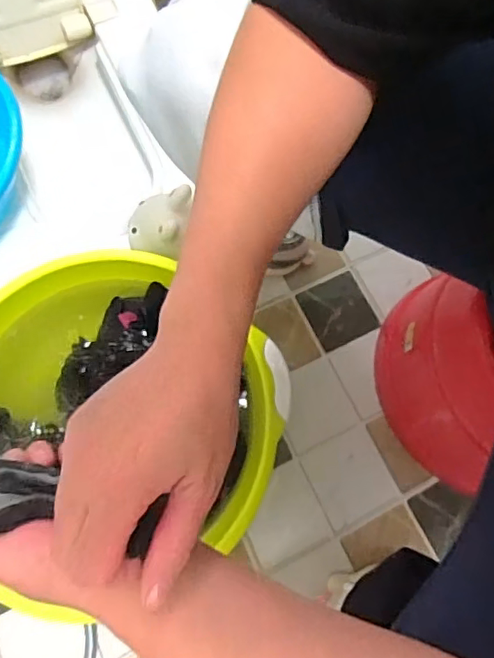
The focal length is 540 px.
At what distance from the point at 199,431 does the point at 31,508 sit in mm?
125

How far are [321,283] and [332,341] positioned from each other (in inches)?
3.37

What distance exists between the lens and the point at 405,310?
736mm

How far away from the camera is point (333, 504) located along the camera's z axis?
73.7 cm

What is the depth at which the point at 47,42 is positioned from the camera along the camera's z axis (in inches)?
36.60

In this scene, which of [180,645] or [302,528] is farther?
[302,528]

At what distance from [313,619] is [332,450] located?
48.2 cm

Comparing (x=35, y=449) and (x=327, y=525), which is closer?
(x=35, y=449)

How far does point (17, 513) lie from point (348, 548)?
1.609ft

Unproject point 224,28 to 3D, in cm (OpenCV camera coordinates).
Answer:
(-1.6, -21.8, 36.0)

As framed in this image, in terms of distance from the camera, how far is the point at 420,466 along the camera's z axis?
754mm

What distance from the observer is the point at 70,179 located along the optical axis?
980 millimetres

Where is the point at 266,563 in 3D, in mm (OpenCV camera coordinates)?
(23, 271, 709)

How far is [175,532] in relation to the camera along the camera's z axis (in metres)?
0.277

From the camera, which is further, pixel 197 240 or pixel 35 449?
pixel 35 449

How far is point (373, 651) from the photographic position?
10.19 inches

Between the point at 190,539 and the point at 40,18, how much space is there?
969mm

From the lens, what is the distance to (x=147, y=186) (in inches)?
40.90

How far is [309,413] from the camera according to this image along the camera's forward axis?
759 mm

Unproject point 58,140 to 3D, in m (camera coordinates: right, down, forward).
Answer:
(-0.346, -0.356, 0.951)

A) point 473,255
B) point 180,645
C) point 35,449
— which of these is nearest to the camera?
point 180,645

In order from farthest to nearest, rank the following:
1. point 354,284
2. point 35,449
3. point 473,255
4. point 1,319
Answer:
1. point 354,284
2. point 1,319
3. point 473,255
4. point 35,449

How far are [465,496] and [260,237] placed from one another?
59.2 cm
